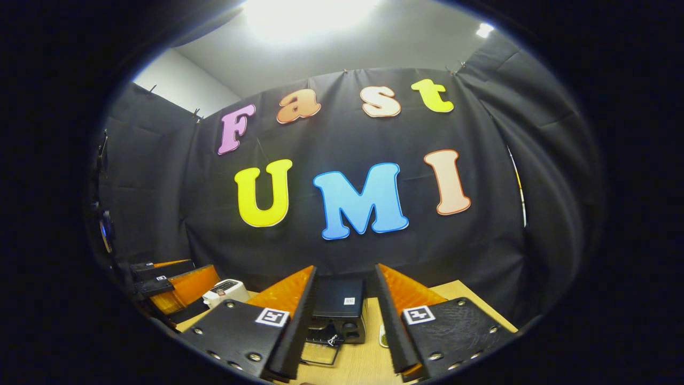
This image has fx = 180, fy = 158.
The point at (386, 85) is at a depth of 70.2cm.
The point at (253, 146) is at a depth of 74.0cm.
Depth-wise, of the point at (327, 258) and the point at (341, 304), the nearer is the point at (341, 304).
